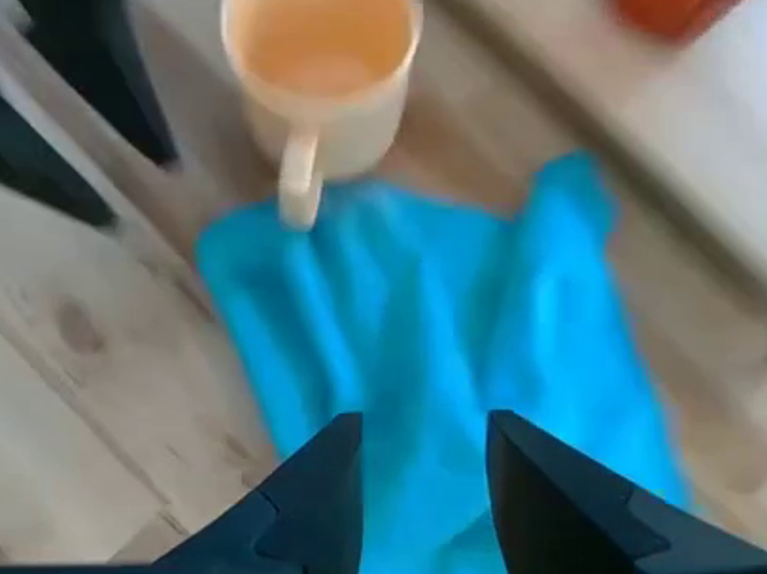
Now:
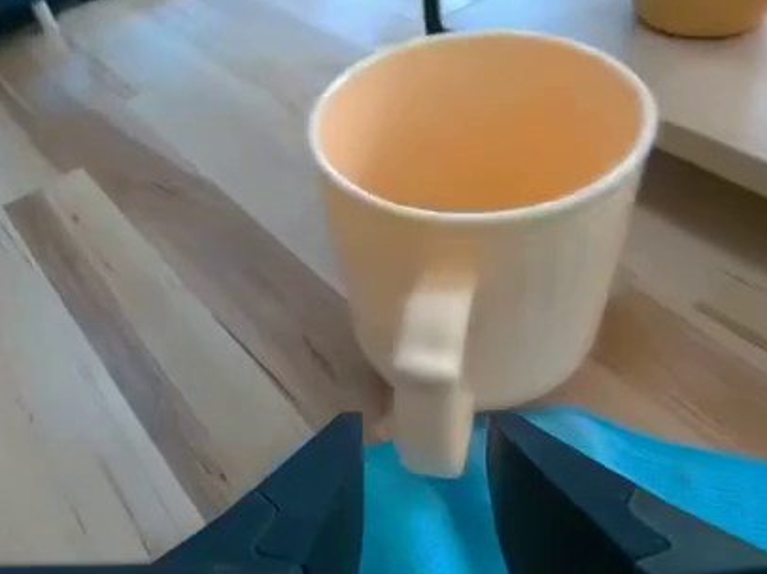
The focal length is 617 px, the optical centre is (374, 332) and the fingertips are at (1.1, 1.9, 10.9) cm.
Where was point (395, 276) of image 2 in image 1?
[277, 125]
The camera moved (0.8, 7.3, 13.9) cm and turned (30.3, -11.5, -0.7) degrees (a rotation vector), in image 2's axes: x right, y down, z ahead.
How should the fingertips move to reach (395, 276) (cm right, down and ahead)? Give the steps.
In image 1: (277, 125)
Lens distortion: small
Corrected for the turn = (277, 125) rotated by (-30.3, 11.5, 0.7) degrees = (406, 461)
Disparity in y = 461 − 276 = 185 px
Pixels from centre = 461 − 332 = 129 px
Depth = (focal length × move down − pixels from centre × move ahead) ÷ disparity = (617 × 7.3 − 129 × 13.9) ÷ 185 = (4504.1 − 1793.1) ÷ 185 = 2711 ÷ 185 = 14.7 cm
Right of the camera = (x − centre x) × depth ÷ focal length = (395 − 374) × 14.7 ÷ 617 = 0.5 cm
Down from the camera = (y − centre y) × depth ÷ focal length = (276 − 332) × 14.7 ÷ 617 = -1.3 cm
From the fingertips = (right, down, depth) − fingertips = (0.5, -1.3, 14.7) − (1.1, 1.9, 10.9) = (-0.6, -3.2, 3.8) cm
Between the fingers? no
